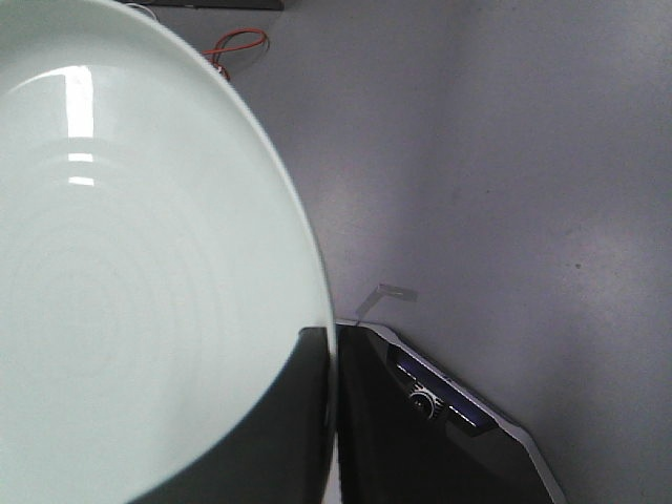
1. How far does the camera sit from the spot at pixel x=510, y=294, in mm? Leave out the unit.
1076
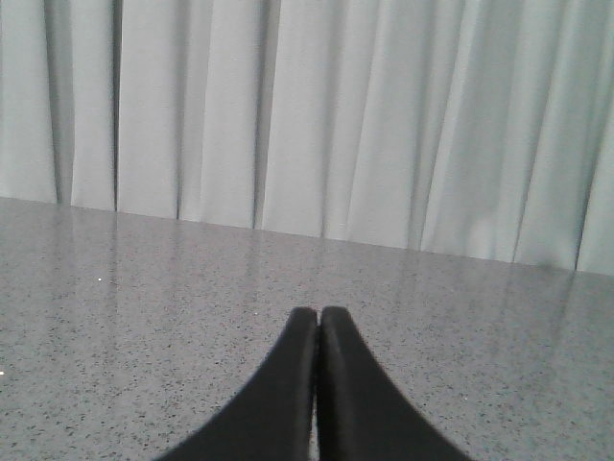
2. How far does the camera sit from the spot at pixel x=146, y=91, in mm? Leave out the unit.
768
